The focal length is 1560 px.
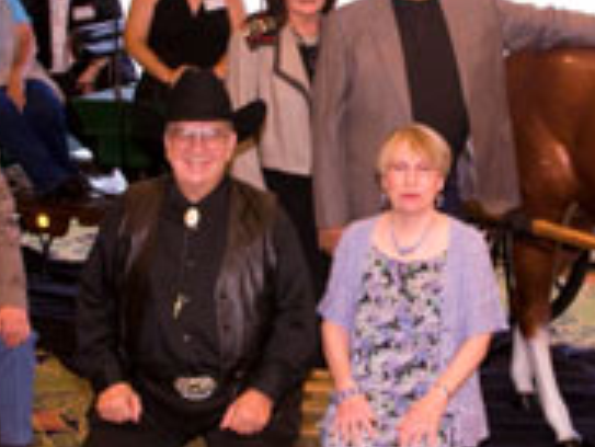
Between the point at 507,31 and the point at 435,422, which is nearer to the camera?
the point at 435,422

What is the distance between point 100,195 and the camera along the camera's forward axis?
702 cm

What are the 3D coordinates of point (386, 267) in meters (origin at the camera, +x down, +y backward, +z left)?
(0.11, -3.98, -0.23)

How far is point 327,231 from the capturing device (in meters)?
4.82

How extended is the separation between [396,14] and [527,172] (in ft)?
3.13

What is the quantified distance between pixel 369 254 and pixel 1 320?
148 cm

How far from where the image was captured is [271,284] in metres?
4.03

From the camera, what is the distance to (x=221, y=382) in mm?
4061

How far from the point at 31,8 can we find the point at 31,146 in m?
1.21

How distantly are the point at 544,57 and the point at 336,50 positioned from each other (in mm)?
978

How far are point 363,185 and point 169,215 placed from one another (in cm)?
108

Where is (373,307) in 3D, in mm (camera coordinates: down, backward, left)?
(215, -3995, -196)

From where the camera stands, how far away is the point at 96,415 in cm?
414

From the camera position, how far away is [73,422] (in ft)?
19.5

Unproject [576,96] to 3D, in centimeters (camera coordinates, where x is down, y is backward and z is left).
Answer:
(-44, -537, -97)

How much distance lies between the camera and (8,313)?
498 cm

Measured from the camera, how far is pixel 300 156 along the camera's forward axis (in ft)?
17.1

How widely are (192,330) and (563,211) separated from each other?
1991mm

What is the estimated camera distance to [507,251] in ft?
18.9
